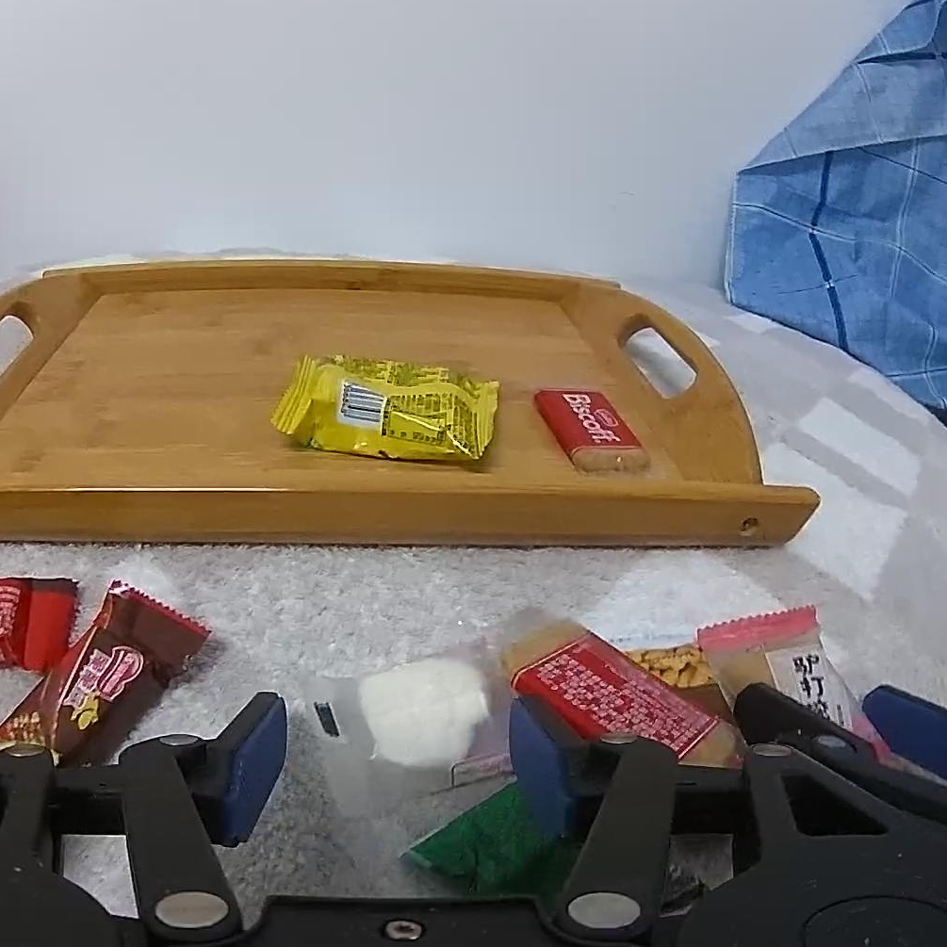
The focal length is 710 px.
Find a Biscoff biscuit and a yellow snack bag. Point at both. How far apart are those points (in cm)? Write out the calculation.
Biscoff biscuit: pixel (592, 429), depth ≈ 28.7 cm
Yellow snack bag: pixel (392, 410), depth ≈ 26.6 cm
Difference in the image plane ≈ 8.4 cm
Depth difference = 28.7 - 26.6 = 2.1 cm
Distance = √(difference in the image plane² + depth difference²) = √(8.4² + 2.1²) = 8.7 cm
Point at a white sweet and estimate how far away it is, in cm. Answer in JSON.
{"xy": [420, 716], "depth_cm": 19.4}
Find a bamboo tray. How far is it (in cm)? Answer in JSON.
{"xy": [312, 509], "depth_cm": 22.9}
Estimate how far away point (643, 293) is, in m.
0.567
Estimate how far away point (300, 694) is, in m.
0.196
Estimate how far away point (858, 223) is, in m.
0.589
